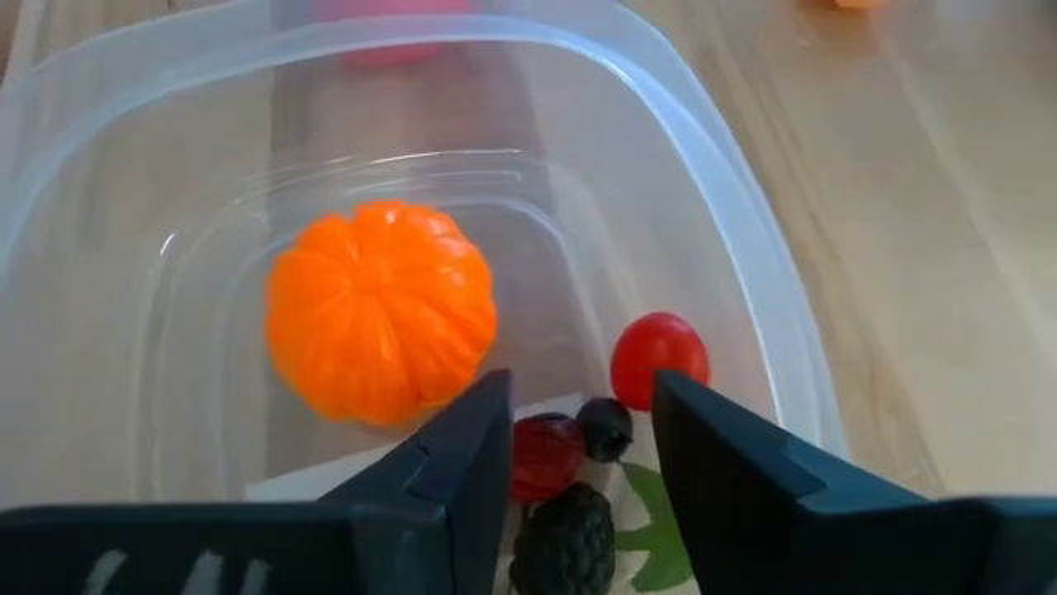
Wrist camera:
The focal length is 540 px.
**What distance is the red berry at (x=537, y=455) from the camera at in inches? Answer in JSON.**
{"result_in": 4.9}

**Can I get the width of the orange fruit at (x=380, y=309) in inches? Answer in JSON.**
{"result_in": 2.0}

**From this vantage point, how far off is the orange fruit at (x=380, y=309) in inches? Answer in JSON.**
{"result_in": 4.5}

